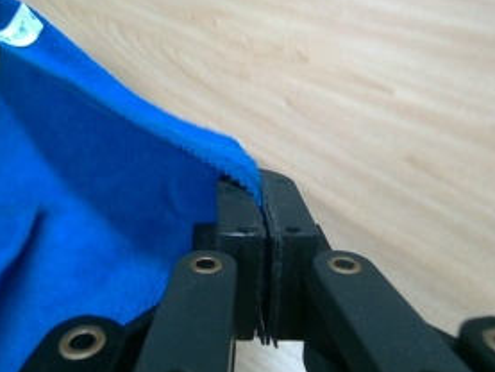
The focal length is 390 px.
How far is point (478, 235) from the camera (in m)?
0.198
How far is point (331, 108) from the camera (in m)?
0.271
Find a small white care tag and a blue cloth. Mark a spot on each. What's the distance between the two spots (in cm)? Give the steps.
Small white care tag: at (22, 31), depth ≈ 26.0 cm
Blue cloth: at (50, 236), depth ≈ 22.8 cm
Difference in the image plane ≈ 13.8 cm
Depth difference = 26.0 - 22.8 = 3.2 cm
Total distance = sqrt(difference in the image plane^2 + depth difference^2) = sqrt(13.8^2 + 3.2^2) = 14.2 cm
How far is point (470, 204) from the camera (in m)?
0.210
